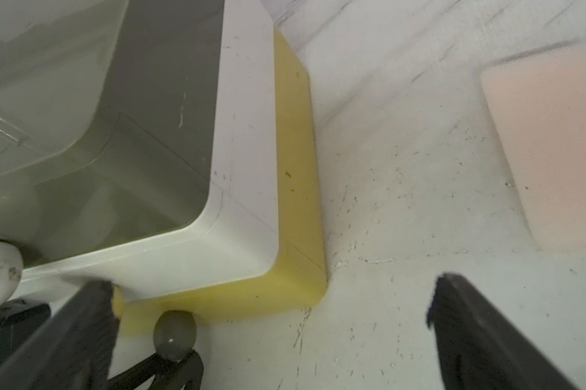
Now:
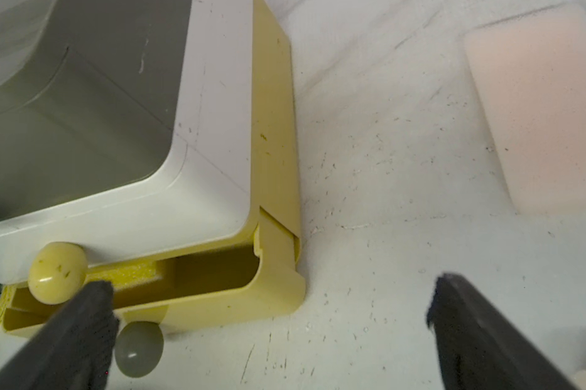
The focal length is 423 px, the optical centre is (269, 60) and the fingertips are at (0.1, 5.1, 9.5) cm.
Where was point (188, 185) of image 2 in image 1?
[224, 230]
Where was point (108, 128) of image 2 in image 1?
[154, 184]
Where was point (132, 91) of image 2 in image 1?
[172, 145]
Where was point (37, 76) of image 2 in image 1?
[92, 142]
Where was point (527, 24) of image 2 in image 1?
[542, 61]
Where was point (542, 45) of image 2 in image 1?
[558, 83]
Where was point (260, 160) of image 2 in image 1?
[286, 198]
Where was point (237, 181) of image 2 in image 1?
[266, 222]
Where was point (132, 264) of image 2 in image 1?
[168, 298]
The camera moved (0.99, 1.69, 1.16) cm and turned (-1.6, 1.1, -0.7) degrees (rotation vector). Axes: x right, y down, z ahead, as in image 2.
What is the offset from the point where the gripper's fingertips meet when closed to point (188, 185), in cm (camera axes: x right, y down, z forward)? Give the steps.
Match in image 1: (224, 230)
Lens distortion: small, but non-square pixels can throw off triangulation
Depth by eye ≈ 19.0 cm
Right of the camera ≈ -3.6 cm
Down from the camera ≈ 5.3 cm
From the fingertips = (right, down, depth) - fingertips = (-3.6, 5.3, 19.0) - (0.1, 5.1, 9.5) = (-3.7, 0.2, 9.5) cm
Between the fingers? no
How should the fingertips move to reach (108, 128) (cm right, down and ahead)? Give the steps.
Match in image 1: (154, 184)
Lens distortion: small, but non-square pixels can throw off triangulation
Depth by eye ≈ 15.6 cm
Right of the camera = (x - centre x) · depth / focal length = (108 - 269) · 15.6 / 423 = -5.9 cm
Down from the camera = (y - centre y) · depth / focal length = (128 - 60) · 15.6 / 423 = 2.5 cm
From the fingertips = (right, down, depth) - fingertips = (-5.9, 2.5, 15.6) - (0.1, 5.1, 9.5) = (-6.0, -2.6, 6.1) cm
Between the fingers? no
